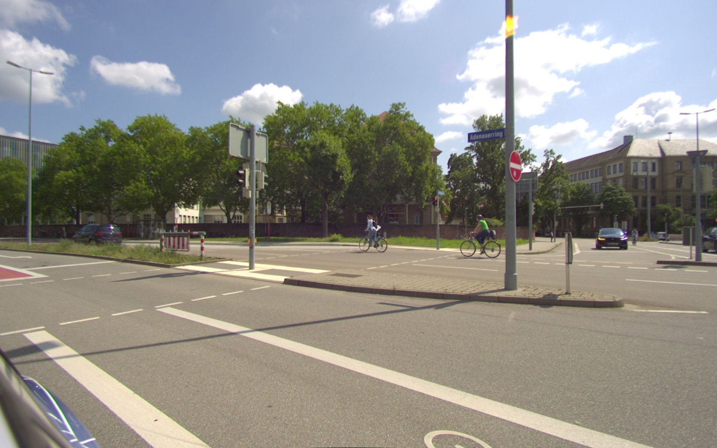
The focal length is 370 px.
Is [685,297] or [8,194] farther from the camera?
[8,194]

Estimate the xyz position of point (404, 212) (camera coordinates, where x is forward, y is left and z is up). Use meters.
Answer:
(66.70, -9.17, 1.74)

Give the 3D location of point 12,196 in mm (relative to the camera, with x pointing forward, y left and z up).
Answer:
(71258, 65072, 4875)

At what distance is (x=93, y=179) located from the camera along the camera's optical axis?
171ft

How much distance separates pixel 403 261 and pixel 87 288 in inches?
400

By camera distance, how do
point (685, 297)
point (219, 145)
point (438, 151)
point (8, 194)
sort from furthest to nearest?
point (8, 194) > point (438, 151) > point (219, 145) > point (685, 297)

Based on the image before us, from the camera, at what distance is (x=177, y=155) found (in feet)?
184

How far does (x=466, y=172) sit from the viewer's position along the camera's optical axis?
72.9m

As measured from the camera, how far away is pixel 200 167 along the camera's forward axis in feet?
163

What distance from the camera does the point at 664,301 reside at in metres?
6.53

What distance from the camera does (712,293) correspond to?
7.32 metres

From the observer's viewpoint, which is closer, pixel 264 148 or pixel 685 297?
pixel 685 297

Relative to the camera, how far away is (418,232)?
53.6 meters

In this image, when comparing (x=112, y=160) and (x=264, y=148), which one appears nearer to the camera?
(x=264, y=148)

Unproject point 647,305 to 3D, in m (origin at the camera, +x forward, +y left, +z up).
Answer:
(6.38, -5.05, -1.37)

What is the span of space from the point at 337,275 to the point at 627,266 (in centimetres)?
971

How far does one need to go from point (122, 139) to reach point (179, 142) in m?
8.57

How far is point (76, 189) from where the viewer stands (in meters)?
52.4

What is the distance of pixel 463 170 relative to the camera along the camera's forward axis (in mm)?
73561

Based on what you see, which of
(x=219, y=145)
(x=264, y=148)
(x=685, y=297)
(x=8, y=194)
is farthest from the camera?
(x=8, y=194)

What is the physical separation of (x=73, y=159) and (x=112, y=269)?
5260 centimetres

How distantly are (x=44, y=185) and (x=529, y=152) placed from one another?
8086 cm

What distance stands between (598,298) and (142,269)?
44.2ft
